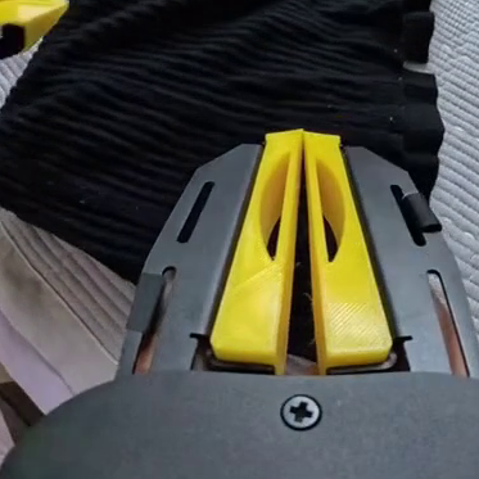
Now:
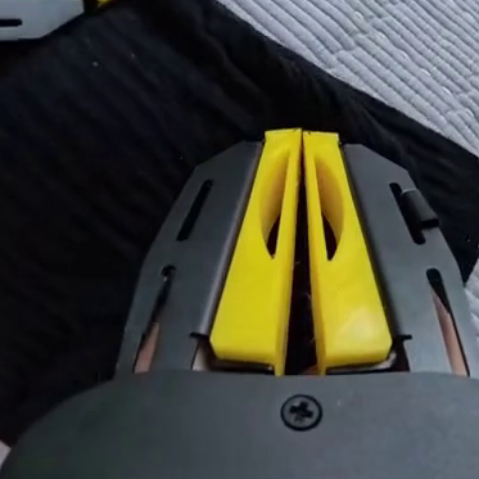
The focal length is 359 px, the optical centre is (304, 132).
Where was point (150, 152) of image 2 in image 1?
[175, 61]
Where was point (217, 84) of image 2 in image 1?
[214, 22]
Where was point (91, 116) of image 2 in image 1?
[135, 47]
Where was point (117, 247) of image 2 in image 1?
[155, 117]
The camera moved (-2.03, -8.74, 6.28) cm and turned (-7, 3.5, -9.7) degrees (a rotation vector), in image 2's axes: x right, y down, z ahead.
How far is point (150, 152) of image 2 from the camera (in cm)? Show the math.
In image 1: (175, 61)
Lens distortion: too large to triangulate
Depth by eye: about 13.1 cm
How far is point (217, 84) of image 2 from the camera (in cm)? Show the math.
In image 1: (214, 22)
Lens distortion: small
Corrected for the turn = (214, 22) rotated by (7, -3.5, 9.7) degrees = (210, -47)
Parallax in y = -47 - 84 = -131 px
Pixels from centre = -47 - 132 = -179 px
Depth = (focal length * move down - pixels from centre * move ahead) / parallax = (359 * (-8.74) - (-179) * 6.28) / (-131) = (-3137.66 - (-1124.12)) / (-131) = -2013.54 / (-131) = 15.4 cm
